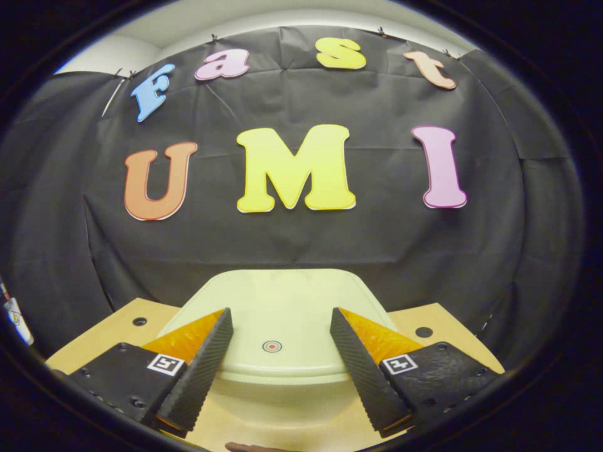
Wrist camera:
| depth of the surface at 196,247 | 58.4 cm |
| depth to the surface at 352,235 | 57.7 cm |
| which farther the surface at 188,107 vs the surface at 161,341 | the surface at 188,107 |
